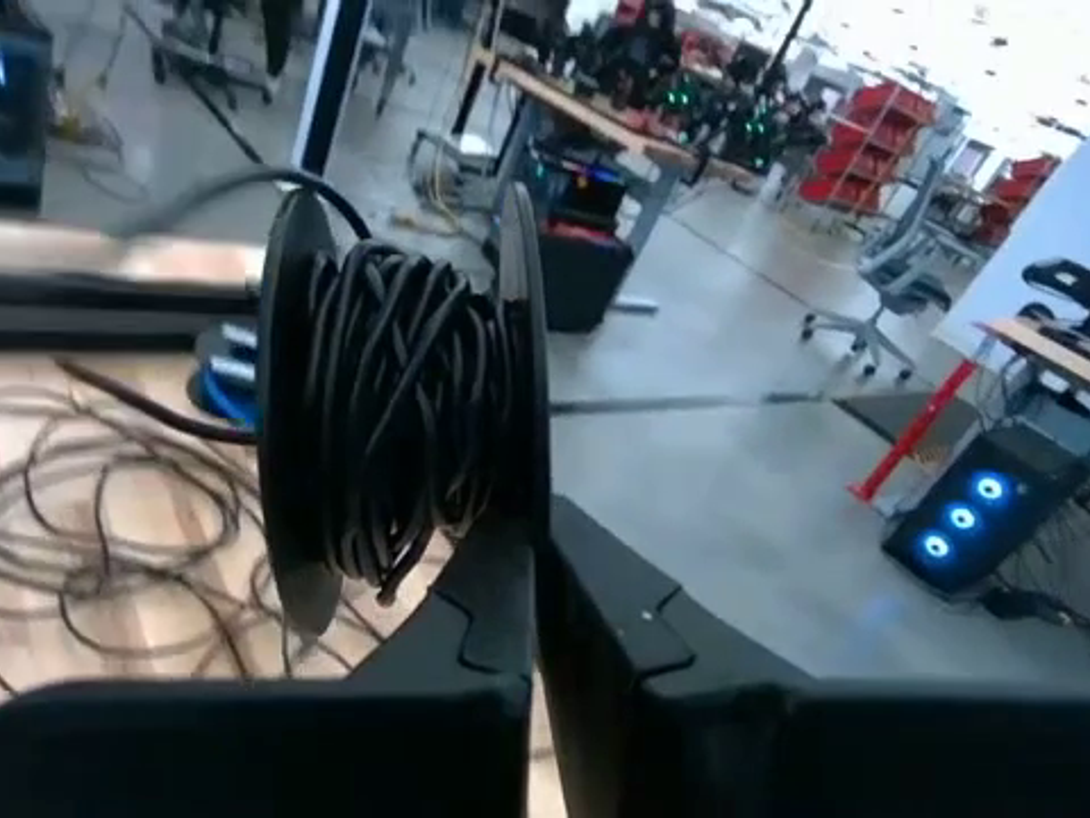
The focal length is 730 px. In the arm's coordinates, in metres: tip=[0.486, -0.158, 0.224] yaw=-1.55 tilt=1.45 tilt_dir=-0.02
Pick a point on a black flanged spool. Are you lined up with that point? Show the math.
Black flanged spool: pixel (309, 580)
Spot straight below the gripper: (532, 526)
Offset right in the picture ≈ -0.029 m
Offset up in the picture ≈ 0.001 m
Picture right, in the arm's axes = (cos(yaw), sin(yaw)) = (cos(-1.55), sin(-1.55)) = (0.021, -1.000)
Picture up, in the arm's axes = (-sin(yaw), cos(yaw)) = (1.000, 0.021)
Move = offset right × picture right + offset up × picture up = -0.029 × (0.021, -1.000) + 0.001 × (1.000, 0.021) = (0.000, 0.029) m
Target = tip + move = (0.486, -0.158) + (0.000, 0.029) = (0.486, -0.129) m
Distance to move = √(0.000² + 0.029²) = 0.029 m
Lined up (within 0.02 m)? 0.029 ≥ 0.02, so no
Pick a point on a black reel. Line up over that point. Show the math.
Black reel: pixel (314, 485)
Spot straight below the gripper: (532, 526)
Offset right in the picture ≈ -0.033 m
Offset up in the picture ≈ 0.004 m
Picture right, in the arm's axes = (cos(yaw), sin(yaw)) = (cos(-1.55), sin(-1.55)) = (0.021, -1.000)
Picture up, in the arm's axes = (-sin(yaw), cos(yaw)) = (1.000, 0.021)
Move = offset right × picture right + offset up × picture up = -0.033 × (0.021, -1.000) + 0.004 × (1.000, 0.021) = (0.003, 0.033) m
Target = tip + move = (0.486, -0.158) + (0.003, 0.033) = (0.489, -0.125) m
Distance to move = √(0.003² + 0.033²) = 0.033 m
Lined up already (within 0.02 m)? 0.033 ≥ 0.02, so no
